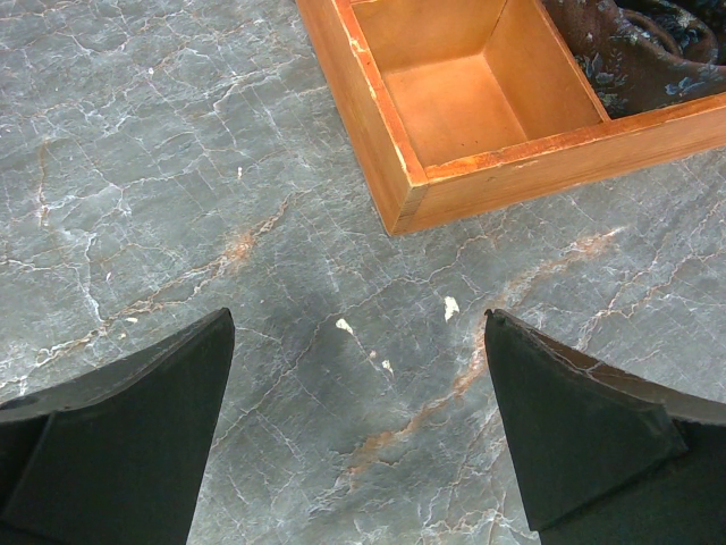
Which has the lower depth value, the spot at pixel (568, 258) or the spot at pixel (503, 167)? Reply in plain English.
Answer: In this photo, of the spot at pixel (568, 258) and the spot at pixel (503, 167), the one closer to the camera is the spot at pixel (503, 167).
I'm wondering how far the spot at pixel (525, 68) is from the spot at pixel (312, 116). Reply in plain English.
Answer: The 3D distance between the spot at pixel (312, 116) and the spot at pixel (525, 68) comes to 10.5 cm.
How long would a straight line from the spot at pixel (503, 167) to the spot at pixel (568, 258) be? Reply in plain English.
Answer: Going straight from the spot at pixel (503, 167) to the spot at pixel (568, 258) covers 7.0 cm.
